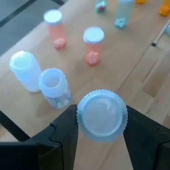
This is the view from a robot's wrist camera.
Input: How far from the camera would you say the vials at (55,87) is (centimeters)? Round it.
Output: Approx. 17 cm.
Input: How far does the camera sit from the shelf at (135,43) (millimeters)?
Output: Approx. 273 mm.
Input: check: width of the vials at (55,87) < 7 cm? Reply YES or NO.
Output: YES.
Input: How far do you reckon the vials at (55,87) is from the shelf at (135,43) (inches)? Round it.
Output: Approx. 7 in.
